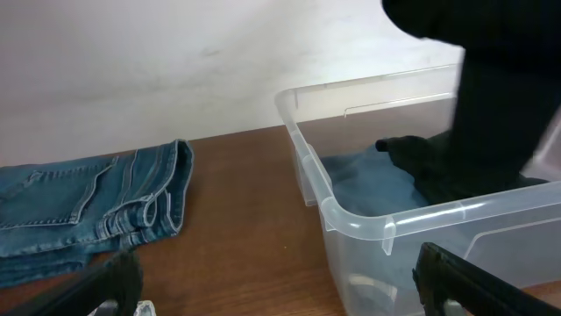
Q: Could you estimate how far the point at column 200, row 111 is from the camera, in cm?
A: 60.1 cm from the camera.
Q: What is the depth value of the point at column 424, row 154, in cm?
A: Depth: 35.6 cm.
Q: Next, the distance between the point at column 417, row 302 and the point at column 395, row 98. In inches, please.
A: They're about 11.0 in apart.
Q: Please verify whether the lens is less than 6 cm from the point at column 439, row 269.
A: no
